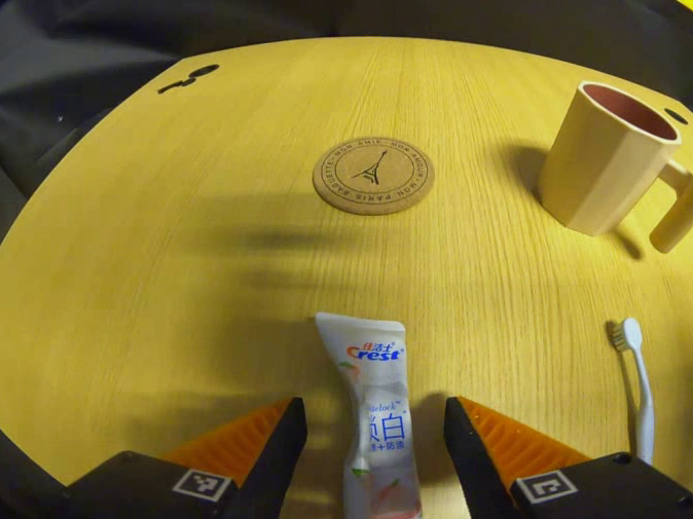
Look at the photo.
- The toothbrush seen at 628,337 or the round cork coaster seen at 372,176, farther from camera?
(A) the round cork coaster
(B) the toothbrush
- A
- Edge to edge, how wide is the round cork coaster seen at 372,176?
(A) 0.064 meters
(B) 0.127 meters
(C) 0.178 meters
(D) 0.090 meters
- D
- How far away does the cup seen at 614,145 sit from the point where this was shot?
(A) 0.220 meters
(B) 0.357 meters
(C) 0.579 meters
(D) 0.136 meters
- D
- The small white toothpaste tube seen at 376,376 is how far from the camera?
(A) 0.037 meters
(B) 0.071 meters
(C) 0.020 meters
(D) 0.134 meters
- D
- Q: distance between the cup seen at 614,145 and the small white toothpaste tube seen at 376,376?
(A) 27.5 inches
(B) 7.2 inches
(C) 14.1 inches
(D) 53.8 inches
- B
